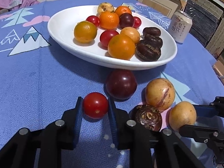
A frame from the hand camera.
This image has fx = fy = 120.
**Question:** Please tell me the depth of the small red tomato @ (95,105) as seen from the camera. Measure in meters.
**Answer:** 0.110

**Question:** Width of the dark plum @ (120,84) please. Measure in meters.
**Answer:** 0.039

